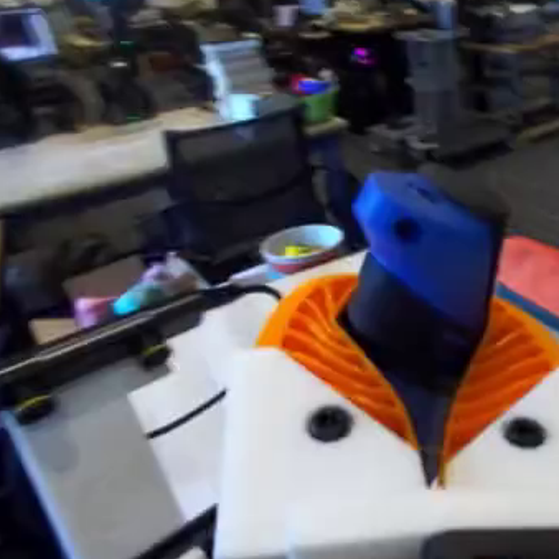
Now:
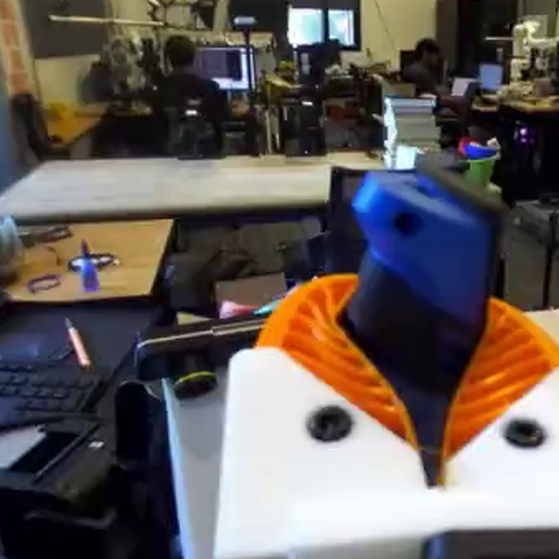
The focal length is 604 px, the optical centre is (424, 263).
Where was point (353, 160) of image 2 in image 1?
[186, 118]
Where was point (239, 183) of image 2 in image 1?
[65, 166]
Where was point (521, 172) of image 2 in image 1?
[368, 96]
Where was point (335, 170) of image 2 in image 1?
[168, 135]
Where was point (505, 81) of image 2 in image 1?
[329, 3]
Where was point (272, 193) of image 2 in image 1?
[106, 170]
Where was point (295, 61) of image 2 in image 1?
[94, 15]
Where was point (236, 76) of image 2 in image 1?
[28, 42]
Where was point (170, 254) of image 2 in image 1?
[7, 258]
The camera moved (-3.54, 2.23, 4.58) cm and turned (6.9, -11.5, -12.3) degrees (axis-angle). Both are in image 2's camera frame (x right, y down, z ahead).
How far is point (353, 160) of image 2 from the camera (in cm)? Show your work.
In image 1: (186, 118)
Lens distortion: small
Corrected for the turn = (186, 118) rotated by (-6.9, 11.5, 12.3) degrees = (346, 167)
Shift in x = 346 - 353 = -7 px, too small to triangulate
Depth ≈ 280.1 cm
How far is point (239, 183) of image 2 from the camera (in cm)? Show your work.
In image 1: (65, 166)
Lens distortion: small
Corrected for the turn = (65, 166) rotated by (-6.9, 11.5, 12.3) degrees = (235, 190)
Shift in y = 190 - 183 = 7 px, too small to triangulate
Depth ≈ 243.8 cm
